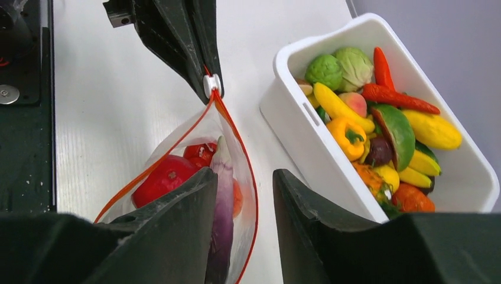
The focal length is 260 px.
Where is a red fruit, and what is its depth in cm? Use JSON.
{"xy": [176, 168], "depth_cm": 25.5}
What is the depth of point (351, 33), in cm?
48.9
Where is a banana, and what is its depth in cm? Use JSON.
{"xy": [423, 164], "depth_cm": 48.6}
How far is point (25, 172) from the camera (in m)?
0.340
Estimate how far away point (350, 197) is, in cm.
38.9
